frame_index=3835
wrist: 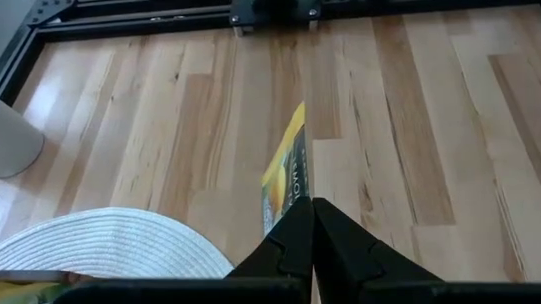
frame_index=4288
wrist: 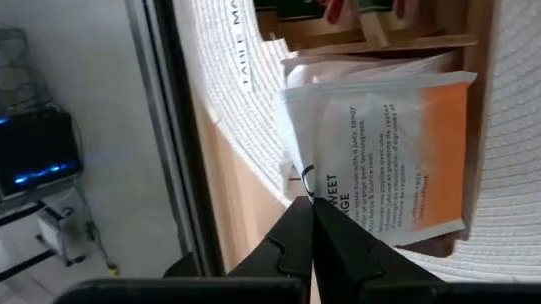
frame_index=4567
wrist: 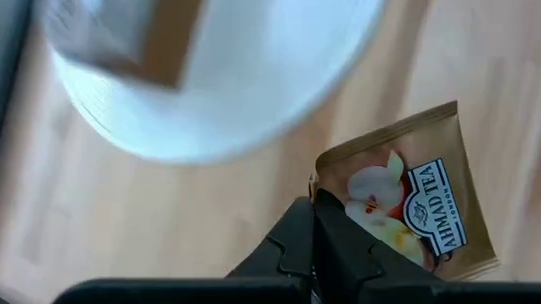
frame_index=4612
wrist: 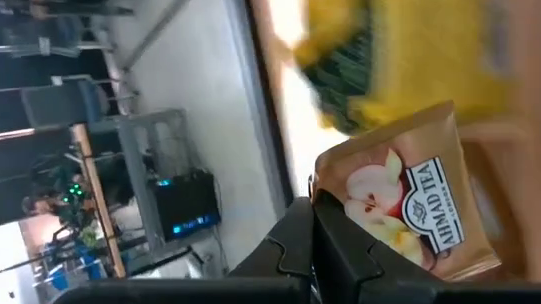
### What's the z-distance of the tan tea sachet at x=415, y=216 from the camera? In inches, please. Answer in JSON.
{"estimate_in": 3.9}

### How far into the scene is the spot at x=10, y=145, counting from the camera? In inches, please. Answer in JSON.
{"estimate_in": 129.1}

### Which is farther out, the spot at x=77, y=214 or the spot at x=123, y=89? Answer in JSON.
{"estimate": "spot at x=123, y=89"}

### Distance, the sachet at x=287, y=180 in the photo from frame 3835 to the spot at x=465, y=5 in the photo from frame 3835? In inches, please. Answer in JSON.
{"estimate_in": 17.5}

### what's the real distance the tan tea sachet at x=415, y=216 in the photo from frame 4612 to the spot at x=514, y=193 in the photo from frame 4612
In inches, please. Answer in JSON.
{"estimate_in": 2.2}

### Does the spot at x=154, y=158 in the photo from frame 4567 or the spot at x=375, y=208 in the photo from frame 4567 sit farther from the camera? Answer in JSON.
{"estimate": "spot at x=154, y=158 in the photo from frame 4567"}

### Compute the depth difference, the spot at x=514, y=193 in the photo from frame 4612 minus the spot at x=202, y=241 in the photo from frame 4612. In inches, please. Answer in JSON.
{"estimate_in": -110.9}

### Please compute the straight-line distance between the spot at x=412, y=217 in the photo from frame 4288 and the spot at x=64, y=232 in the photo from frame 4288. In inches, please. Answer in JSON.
{"estimate_in": 122.5}

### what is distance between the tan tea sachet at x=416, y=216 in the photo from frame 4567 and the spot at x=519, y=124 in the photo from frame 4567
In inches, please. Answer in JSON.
{"estimate_in": 6.2}

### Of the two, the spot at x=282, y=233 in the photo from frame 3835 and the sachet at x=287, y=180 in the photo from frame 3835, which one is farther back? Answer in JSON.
{"estimate": "sachet at x=287, y=180 in the photo from frame 3835"}

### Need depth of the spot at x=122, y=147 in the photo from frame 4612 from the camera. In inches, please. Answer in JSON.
{"estimate_in": 102.3}

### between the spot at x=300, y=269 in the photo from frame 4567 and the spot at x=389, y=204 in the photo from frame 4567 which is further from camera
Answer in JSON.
{"estimate": "spot at x=389, y=204 in the photo from frame 4567"}

